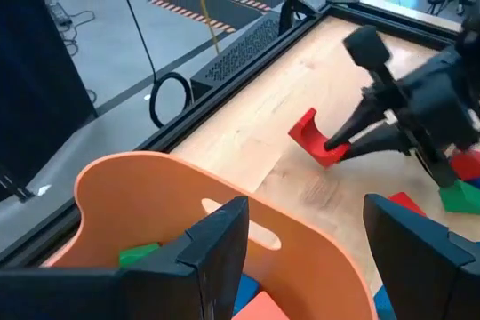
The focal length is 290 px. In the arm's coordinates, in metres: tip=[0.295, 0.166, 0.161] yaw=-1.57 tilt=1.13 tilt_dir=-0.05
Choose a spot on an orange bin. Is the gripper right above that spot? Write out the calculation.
Orange bin: at (140, 190)
Where the gripper would land: (279, 302)
Error right in the image ≈ -0.096 m
Error up in the image ≈ 0.059 m
Image right, in the arm's axes = (cos(yaw), sin(yaw)) = (cos(-1.57), sin(-1.57)) = (0.001, -1.000)
Image up, in the arm's axes = (-sin(yaw), cos(yaw)) = (1.000, 0.001)
Move = error right × image right + error up × image up = -0.096 × (0.001, -1.000) + 0.059 × (1.000, 0.001) = (0.059, 0.096) m
Target = tip + move = (0.295, 0.166) + (0.059, 0.096) = (0.354, 0.262) m
Length of the move = √(0.059² + 0.096²) = 0.113 m
Lined up (within 0.02 m)? 0.113 ≥ 0.02, so no
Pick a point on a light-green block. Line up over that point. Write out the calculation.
Light-green block: at (465, 199)
Where the gripper would land: (279, 302)
Error right in the image ≈ 0.205 m
Error up in the image ≈ 0.124 m
Image right, in the arm's axes = (cos(yaw), sin(yaw)) = (cos(-1.57), sin(-1.57)) = (0.001, -1.000)
Image up, in the arm's axes = (-sin(yaw), cos(yaw)) = (1.000, 0.001)
Move = error right × image right + error up × image up = 0.205 × (0.001, -1.000) + 0.124 × (1.000, 0.001) = (0.124, -0.205) m
Target = tip + move = (0.295, 0.166) + (0.124, -0.205) = (0.419, -0.039) m
Length of the move = √(0.124² + (-0.205)²) = 0.240 m
Already lined up (within 0.02 m)? 0.240 ≥ 0.02, so no
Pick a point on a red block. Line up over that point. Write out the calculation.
Red block: at (305, 133)
Where the gripper would land: (279, 302)
Error right in the image ≈ 0.030 m
Error up in the image ≈ 0.181 m
Image right, in the arm's axes = (cos(yaw), sin(yaw)) = (cos(-1.57), sin(-1.57)) = (0.001, -1.000)
Image up, in the arm's axes = (-sin(yaw), cos(yaw)) = (1.000, 0.001)
Move = error right × image right + error up × image up = 0.030 × (0.001, -1.000) + 0.181 × (1.000, 0.001) = (0.181, -0.030) m
Target = tip + move = (0.295, 0.166) + (0.181, -0.030) = (0.476, 0.136) m
Length of the move = √(0.181² + (-0.030)²) = 0.183 m
Already lined up (within 0.02 m)? 0.183 ≥ 0.02, so no
